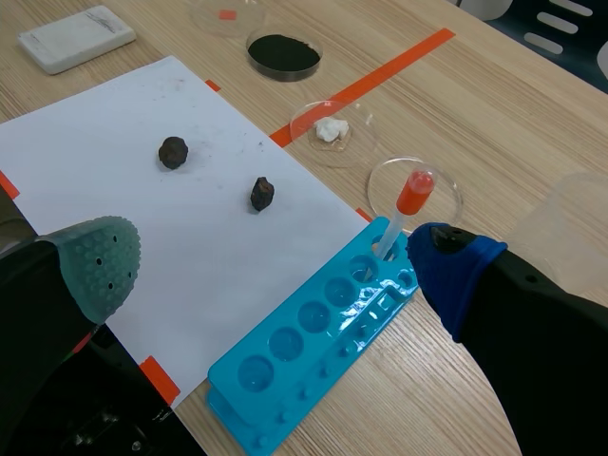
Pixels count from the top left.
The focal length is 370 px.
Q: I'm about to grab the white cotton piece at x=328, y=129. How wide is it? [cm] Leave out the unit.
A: 3.3
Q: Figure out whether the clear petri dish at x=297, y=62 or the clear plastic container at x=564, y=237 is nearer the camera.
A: clear plastic container
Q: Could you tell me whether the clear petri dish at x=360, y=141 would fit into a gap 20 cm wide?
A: Yes
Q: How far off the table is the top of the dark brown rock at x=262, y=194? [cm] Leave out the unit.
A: 2.0
